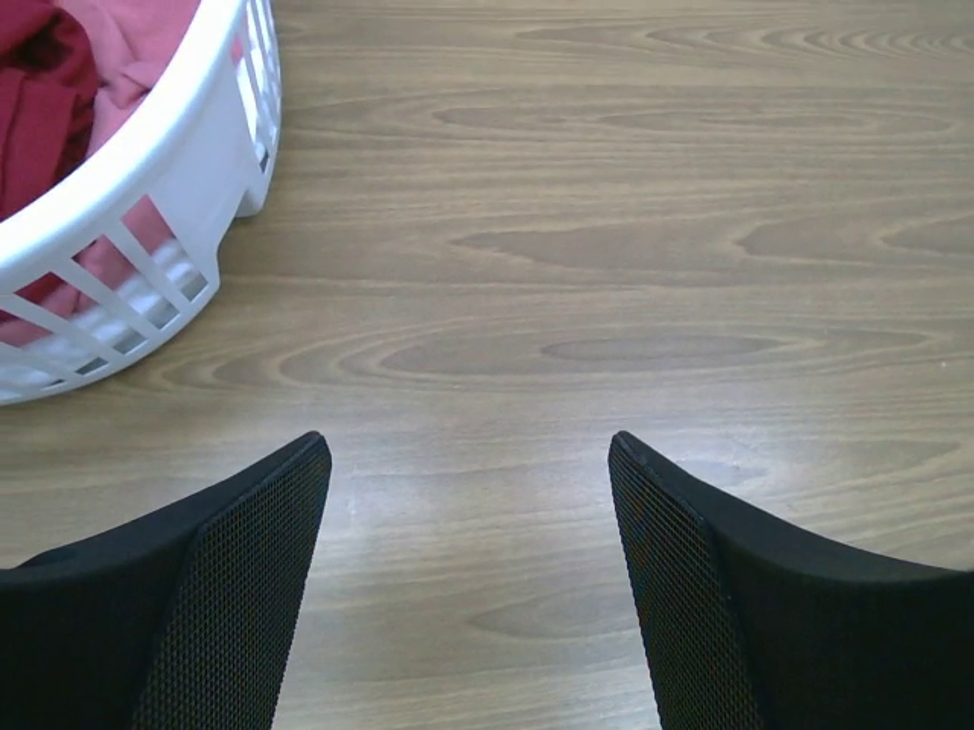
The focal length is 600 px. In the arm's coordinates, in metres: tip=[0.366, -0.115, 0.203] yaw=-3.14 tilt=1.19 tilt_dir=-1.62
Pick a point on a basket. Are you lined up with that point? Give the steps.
Basket: at (221, 140)
Going straight down, the gripper lands at: (435, 510)
Error right in the picture ≈ -0.103 m
Error up in the picture ≈ 0.151 m
Picture right, in the arm's axes = (cos(yaw), sin(yaw)) = (cos(-3.14), sin(-3.14)) = (-1.000, -0.002)
Picture up, in the arm's axes = (-sin(yaw), cos(yaw)) = (0.002, -1.000)
Move = error right * picture right + error up * picture up = -0.103 * (-1.000, -0.002) + 0.151 * (0.002, -1.000) = (0.103, -0.151) m
Goal = tip + move = (0.366, -0.115) + (0.103, -0.151) = (0.469, -0.266) m
Length of the move = sqrt(0.103^2 + (-0.151)^2) = 0.183 m
Lined up (within 0.02 m)? 0.183 >= 0.02, so no
